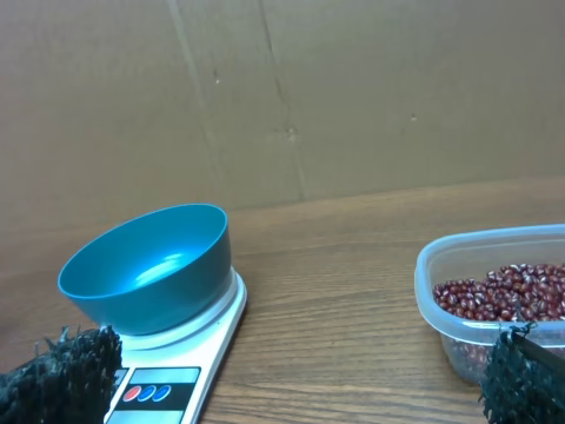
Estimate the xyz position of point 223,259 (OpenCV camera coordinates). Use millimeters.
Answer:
(-56, 46, 374)

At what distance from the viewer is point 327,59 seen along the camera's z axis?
551mm

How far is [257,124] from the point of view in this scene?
0.62 m

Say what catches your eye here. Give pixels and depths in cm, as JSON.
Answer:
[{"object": "empty blue bowl", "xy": [147, 271], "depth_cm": 45.7}, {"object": "cardboard wall", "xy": [311, 95], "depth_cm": 58.0}, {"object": "white scale", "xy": [170, 368], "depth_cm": 34.1}, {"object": "dark red beans", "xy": [529, 293], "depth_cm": 27.2}]

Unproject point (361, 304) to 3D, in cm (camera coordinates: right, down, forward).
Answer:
(8.1, 9.4, 38.4)

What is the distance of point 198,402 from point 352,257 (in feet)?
0.78

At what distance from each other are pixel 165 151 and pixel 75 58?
205 mm

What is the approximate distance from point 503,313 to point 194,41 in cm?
55.0

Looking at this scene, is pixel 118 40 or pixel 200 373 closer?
pixel 200 373

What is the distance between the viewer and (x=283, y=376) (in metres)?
0.33

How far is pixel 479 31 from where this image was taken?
1.587 feet

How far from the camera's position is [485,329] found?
8.91 inches

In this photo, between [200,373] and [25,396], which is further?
[200,373]

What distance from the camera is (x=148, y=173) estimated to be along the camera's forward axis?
71.8 centimetres

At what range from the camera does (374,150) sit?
1.935ft

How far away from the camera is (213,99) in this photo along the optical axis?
2.043ft

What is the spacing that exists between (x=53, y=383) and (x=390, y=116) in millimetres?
557
